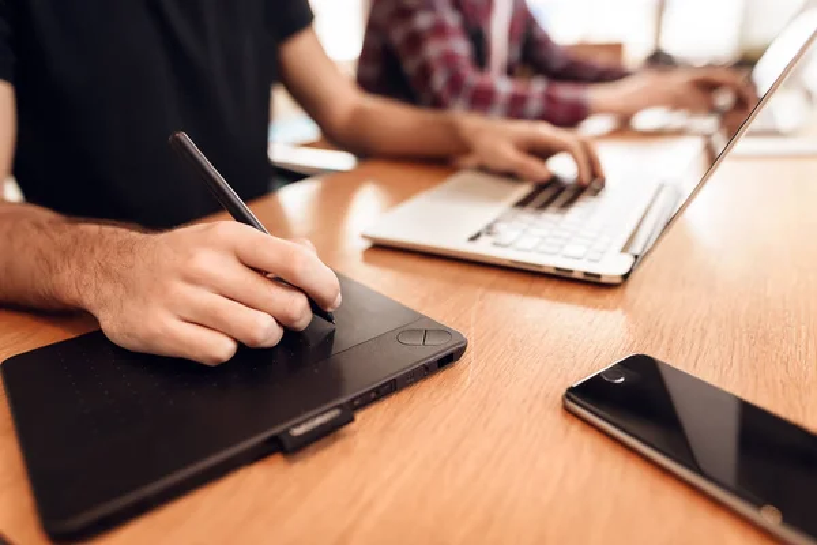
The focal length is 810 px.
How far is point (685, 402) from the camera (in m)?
0.357
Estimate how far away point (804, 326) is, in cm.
42.7
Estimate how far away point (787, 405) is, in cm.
36.5
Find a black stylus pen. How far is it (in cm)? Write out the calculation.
Pixel: (226, 196)
Edge pixels: (174, 132), (330, 322)
Apparent span = sqrt((330 - 174)^2 + (322 - 132)^2) = 246 px
True span: about 12.5 cm
Distance = focal length * true span / apparent span = 810 * 12.5 / 246 = 41.2 cm
